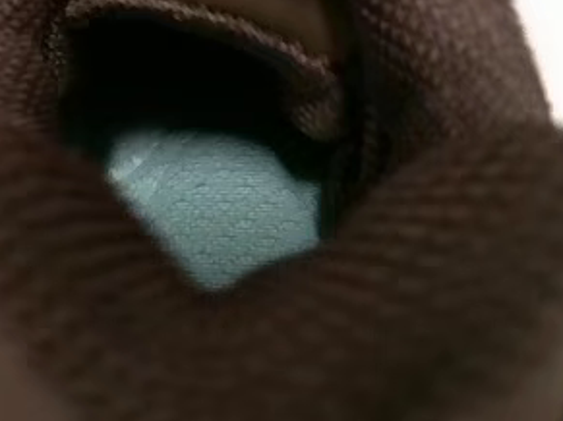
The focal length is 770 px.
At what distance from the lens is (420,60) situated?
66 mm

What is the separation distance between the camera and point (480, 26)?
2.61 inches

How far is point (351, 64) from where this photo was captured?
79 mm

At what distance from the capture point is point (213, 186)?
89mm

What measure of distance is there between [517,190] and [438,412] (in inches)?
0.71

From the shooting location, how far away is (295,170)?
0.090 metres

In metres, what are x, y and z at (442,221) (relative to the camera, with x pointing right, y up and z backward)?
(0.012, -0.001, -0.061)

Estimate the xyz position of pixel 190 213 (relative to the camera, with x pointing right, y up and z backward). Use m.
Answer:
(-0.010, 0.000, -0.088)

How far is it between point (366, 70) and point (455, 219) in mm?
18

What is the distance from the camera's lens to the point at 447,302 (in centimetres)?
5.9

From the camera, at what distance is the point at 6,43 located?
6.4 cm

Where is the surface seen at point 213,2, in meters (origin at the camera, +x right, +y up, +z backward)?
(-0.007, 0.021, -0.077)

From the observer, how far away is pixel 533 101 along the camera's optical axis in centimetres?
6.6

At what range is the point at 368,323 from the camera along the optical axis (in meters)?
0.058

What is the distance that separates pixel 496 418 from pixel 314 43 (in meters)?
0.040
